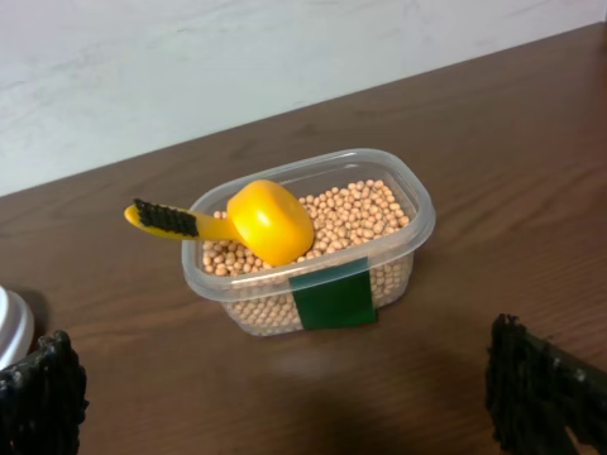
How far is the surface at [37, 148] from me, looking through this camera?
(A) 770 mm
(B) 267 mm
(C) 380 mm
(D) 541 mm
D
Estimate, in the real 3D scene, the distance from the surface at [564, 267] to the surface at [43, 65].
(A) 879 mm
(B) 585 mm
B
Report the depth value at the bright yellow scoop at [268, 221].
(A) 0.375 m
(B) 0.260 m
B
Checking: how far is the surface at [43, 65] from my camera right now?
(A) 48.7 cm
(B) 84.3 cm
A
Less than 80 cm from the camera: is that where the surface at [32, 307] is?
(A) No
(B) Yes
B
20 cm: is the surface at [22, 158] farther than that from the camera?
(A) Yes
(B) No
A
